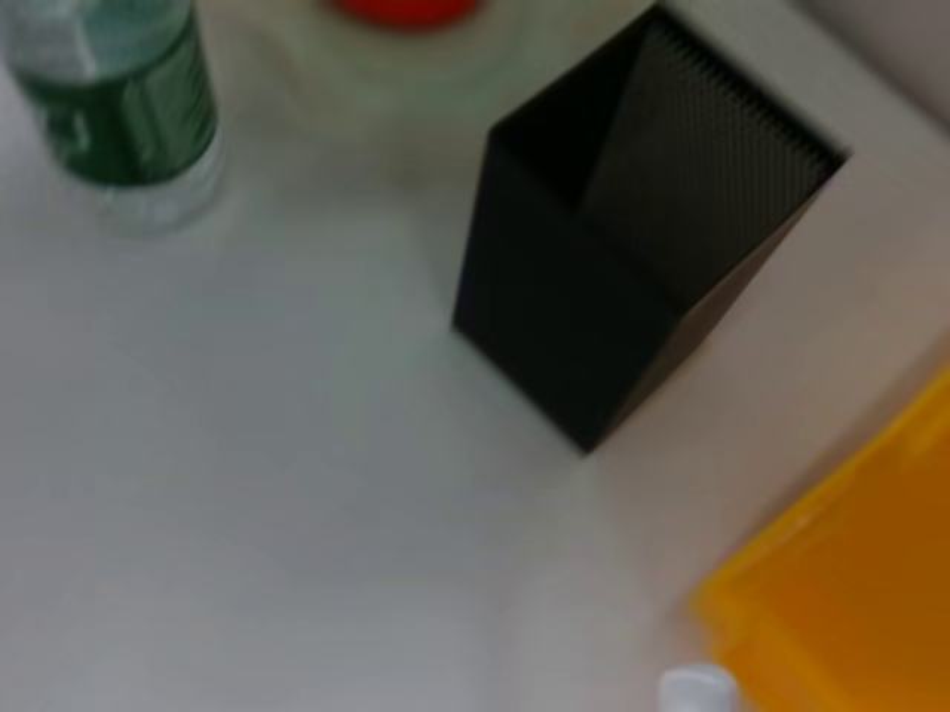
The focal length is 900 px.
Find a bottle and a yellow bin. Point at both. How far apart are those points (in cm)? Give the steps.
Bottle: pixel (110, 73), depth ≈ 26.0 cm
Yellow bin: pixel (826, 616), depth ≈ 30.4 cm
Offset in the image plane ≈ 27.8 cm
Depth offset = 30.4 - 26.0 = 4.4 cm
Distance = sqrt(offset in the image plane^2 + depth offset^2) = sqrt(27.8^2 + 4.4^2) = 28.1 cm
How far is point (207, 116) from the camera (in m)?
0.311
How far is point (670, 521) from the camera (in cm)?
31.3
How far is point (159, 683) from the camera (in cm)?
27.5
